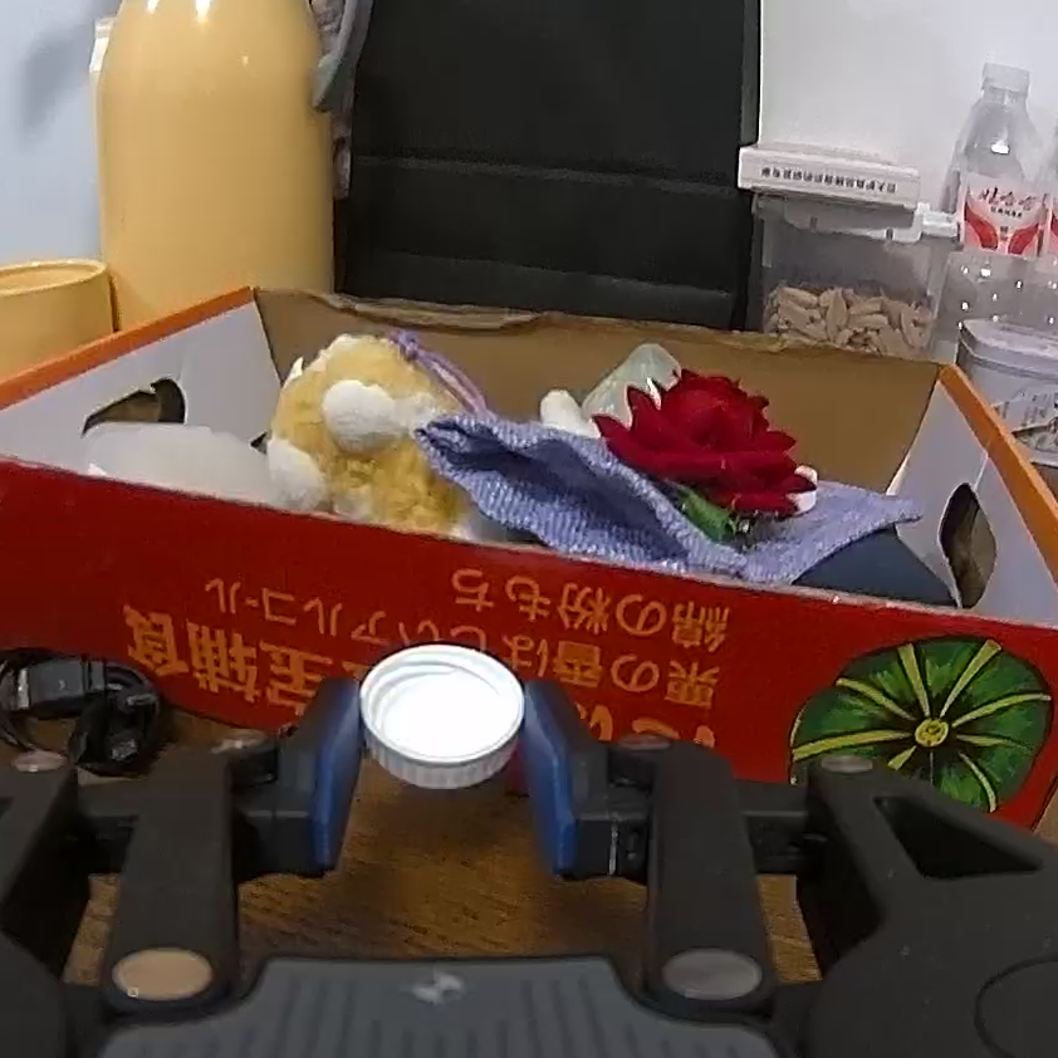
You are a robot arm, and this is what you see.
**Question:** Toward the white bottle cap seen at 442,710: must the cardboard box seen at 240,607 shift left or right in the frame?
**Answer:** Right

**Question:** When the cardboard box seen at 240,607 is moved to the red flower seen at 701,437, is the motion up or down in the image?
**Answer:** Up

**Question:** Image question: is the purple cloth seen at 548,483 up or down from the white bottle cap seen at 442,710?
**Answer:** Up

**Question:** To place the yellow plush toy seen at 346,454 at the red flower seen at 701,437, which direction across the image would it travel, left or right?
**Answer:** Right

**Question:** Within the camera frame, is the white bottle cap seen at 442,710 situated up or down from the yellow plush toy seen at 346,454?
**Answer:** Down

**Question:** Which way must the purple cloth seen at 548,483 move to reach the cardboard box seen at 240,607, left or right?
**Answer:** Left

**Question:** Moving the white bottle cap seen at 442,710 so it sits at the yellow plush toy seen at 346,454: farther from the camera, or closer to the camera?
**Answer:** Farther

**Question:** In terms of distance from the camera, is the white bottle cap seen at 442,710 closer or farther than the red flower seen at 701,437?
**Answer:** Closer

